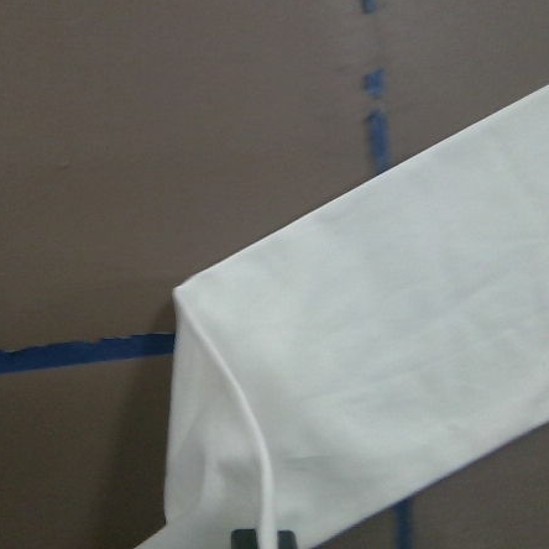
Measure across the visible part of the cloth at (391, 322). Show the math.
Real span ≈ 14.0 cm
Edge pixels: (329, 204), (466, 464)
Span in the image = sqrt((466 - 329)^2 + (464 - 204)^2) = 294 px
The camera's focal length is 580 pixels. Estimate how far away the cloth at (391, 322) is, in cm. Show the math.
Depth = focal length * real span / span in the image = 580 * 14.0 / 294 = 27.6 cm
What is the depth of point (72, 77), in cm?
26.5
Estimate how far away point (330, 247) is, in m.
0.275
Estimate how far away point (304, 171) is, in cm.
28.0
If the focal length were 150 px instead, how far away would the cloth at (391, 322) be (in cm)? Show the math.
Depth = focal length * real span / span in the image = 150 * 14.0 / 294 = 7.1 cm
